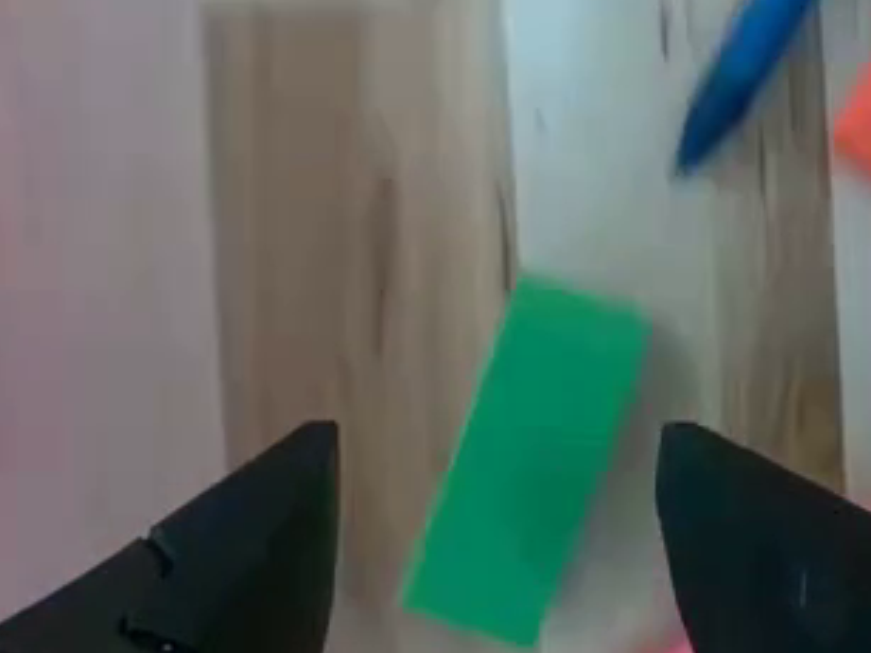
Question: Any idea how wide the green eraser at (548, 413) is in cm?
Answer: 1.9

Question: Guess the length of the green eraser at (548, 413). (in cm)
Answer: 4.9

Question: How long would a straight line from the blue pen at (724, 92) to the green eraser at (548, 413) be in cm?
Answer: 5.0

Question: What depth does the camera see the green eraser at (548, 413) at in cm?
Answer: 12.6

